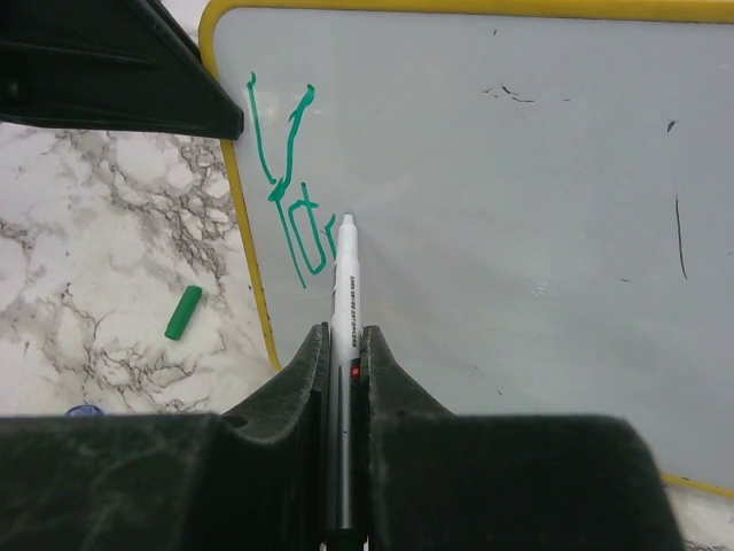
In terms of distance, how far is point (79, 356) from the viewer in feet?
1.084

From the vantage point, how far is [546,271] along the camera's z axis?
17.6 centimetres

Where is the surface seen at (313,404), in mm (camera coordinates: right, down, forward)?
(-11, 25, 89)

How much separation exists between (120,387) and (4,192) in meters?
0.265

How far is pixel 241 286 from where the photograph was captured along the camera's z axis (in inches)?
13.47

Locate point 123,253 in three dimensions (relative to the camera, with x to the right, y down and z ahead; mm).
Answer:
(-207, -22, 373)

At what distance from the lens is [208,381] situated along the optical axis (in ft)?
1.012

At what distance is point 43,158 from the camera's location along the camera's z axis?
445 millimetres

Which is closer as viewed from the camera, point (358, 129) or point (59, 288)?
point (358, 129)

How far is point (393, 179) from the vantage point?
0.173m

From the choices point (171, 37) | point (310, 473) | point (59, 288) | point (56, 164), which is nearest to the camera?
point (310, 473)

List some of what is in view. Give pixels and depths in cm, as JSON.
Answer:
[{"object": "whiteboard", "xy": [493, 207], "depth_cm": 16.6}, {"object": "white marker", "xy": [342, 288], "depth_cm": 15.5}]

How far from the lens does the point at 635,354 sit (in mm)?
187

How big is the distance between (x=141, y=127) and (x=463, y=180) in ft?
0.394

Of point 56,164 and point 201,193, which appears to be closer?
point 201,193

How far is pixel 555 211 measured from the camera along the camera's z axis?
16.0cm

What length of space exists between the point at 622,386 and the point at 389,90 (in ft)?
0.531

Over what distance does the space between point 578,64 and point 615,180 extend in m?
0.040
